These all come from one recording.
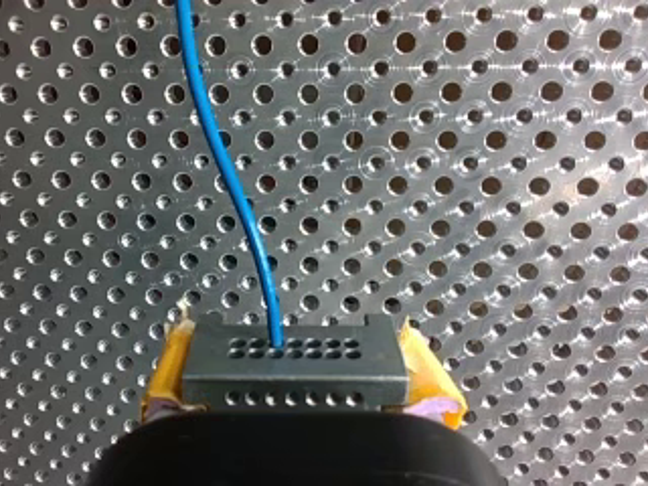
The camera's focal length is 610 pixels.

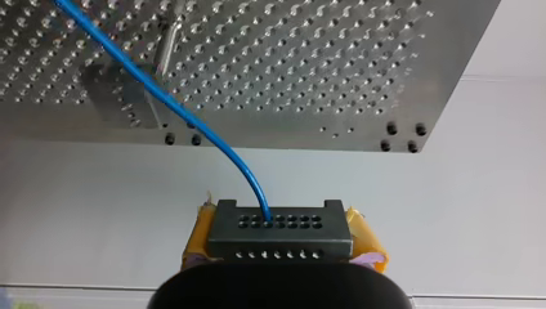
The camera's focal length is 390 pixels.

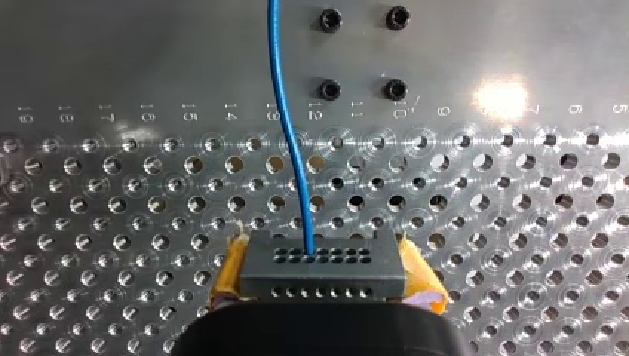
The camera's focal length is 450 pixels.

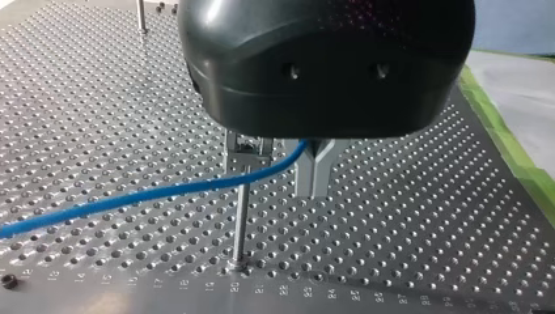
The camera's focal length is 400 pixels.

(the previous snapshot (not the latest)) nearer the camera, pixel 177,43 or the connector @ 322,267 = connector @ 322,267
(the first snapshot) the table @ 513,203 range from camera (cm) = 28.2
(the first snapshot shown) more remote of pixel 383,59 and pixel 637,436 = pixel 637,436
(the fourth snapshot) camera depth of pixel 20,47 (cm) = 59.3
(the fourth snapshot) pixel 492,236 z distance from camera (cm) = 40.6
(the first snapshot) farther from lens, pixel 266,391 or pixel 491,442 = pixel 491,442
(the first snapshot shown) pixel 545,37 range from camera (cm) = 25.5
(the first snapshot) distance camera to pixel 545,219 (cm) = 27.9
